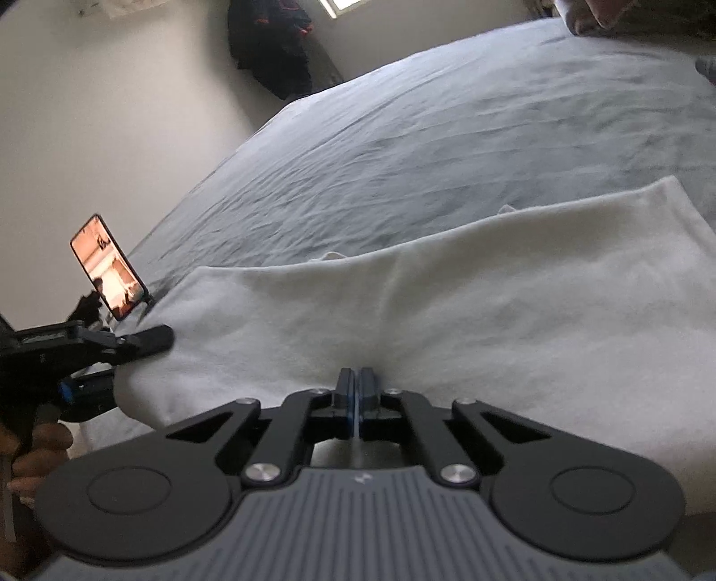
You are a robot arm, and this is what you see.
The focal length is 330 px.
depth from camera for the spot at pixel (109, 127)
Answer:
about 128.2 centimetres
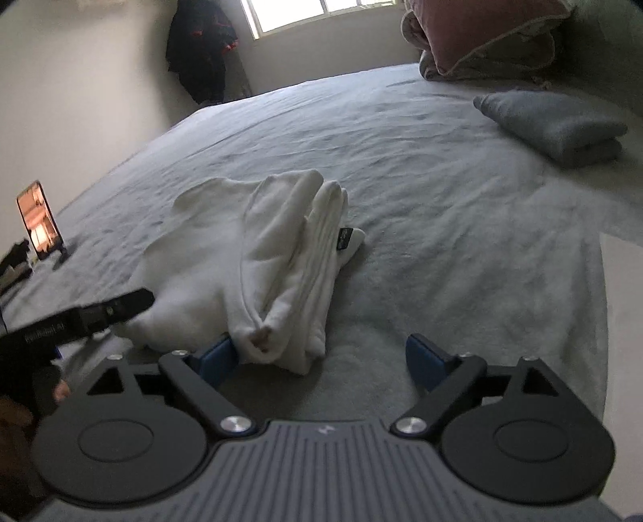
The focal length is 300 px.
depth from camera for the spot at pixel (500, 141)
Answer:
about 29.8 centimetres
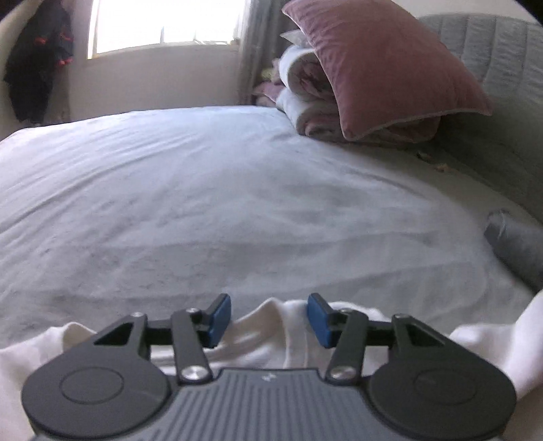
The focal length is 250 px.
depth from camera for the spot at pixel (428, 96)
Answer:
about 39.5 centimetres
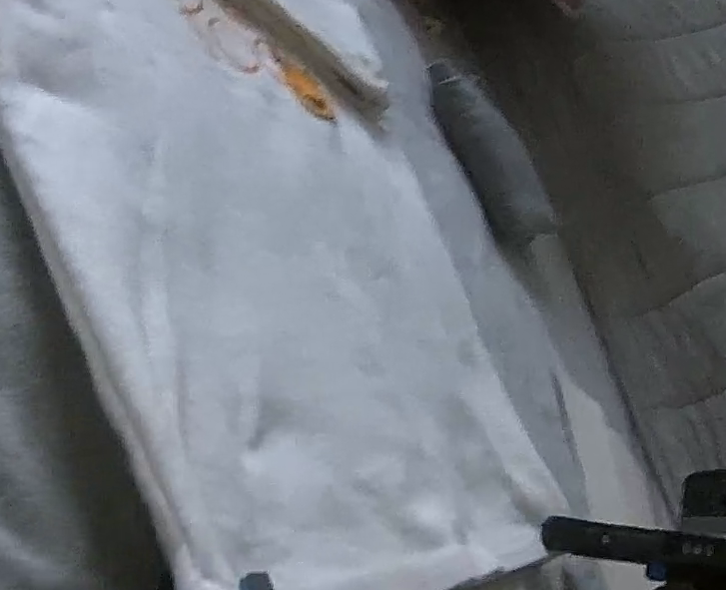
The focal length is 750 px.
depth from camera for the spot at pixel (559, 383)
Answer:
about 63.8 centimetres
